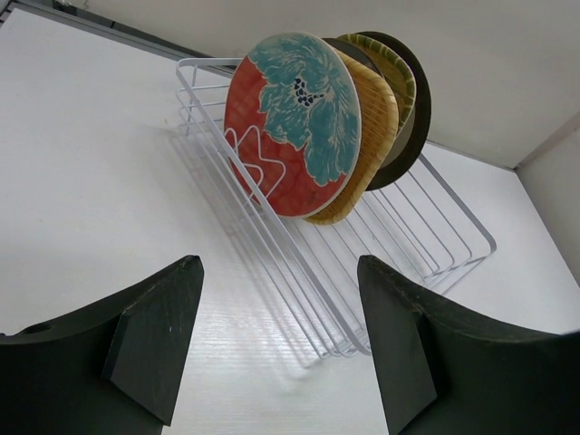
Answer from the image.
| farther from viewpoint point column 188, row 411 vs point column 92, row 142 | point column 92, row 142 |
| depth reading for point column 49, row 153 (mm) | 410 |
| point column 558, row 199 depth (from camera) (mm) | 882 |
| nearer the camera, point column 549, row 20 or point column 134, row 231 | point column 134, row 231 |
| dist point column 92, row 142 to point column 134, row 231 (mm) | 137 |
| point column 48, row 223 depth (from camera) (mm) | 369 |
